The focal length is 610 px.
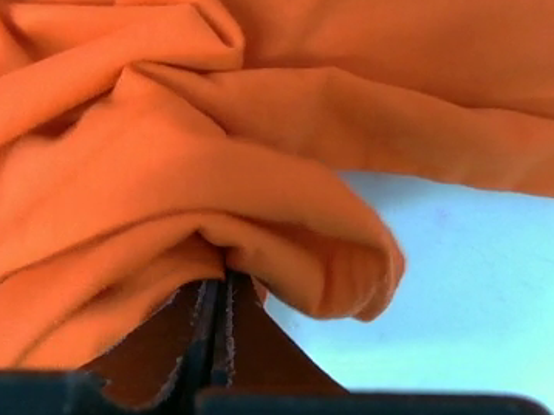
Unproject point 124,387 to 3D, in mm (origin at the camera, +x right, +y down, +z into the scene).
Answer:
(-18, 22, 72)

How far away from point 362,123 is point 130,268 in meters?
0.074

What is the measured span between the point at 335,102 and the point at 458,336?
0.099 metres

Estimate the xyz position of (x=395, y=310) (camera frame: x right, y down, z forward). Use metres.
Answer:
(0.039, 0.034, 0.204)

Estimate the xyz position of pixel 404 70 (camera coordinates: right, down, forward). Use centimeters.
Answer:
(3.5, -3.7, 16.6)

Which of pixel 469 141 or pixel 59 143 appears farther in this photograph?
pixel 469 141

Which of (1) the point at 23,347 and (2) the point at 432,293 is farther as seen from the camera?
(2) the point at 432,293

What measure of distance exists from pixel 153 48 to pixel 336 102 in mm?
50

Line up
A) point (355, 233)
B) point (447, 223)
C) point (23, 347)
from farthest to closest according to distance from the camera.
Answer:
point (447, 223) > point (355, 233) > point (23, 347)

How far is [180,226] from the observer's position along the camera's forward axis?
0.441ft

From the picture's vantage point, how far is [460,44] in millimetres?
165

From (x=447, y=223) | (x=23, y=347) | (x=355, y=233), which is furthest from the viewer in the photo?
(x=447, y=223)

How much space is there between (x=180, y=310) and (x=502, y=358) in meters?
0.150

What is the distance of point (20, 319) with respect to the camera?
0.430 ft

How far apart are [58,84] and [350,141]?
0.078m

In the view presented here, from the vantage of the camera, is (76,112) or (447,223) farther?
(447,223)

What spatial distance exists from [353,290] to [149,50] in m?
0.079

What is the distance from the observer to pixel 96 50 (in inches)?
5.53

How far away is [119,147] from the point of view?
0.448ft

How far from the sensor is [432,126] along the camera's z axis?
16.6cm

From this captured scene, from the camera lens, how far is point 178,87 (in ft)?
0.477

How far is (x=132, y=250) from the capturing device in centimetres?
13.2

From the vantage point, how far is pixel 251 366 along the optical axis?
83 millimetres
